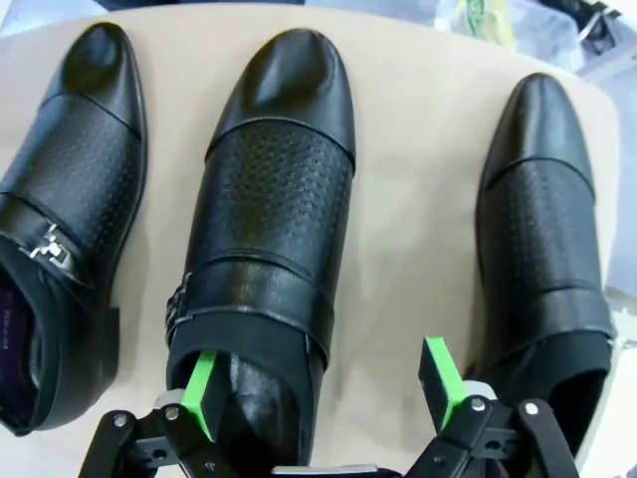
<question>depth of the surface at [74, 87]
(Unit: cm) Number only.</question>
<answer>18.2</answer>
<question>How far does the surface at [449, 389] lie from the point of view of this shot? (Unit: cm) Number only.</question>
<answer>10.2</answer>
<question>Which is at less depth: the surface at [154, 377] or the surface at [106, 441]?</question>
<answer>surface at [106, 441]</answer>
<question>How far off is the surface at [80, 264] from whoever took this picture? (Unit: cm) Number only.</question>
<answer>17.0</answer>
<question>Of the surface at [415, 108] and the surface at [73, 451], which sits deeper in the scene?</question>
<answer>surface at [73, 451]</answer>
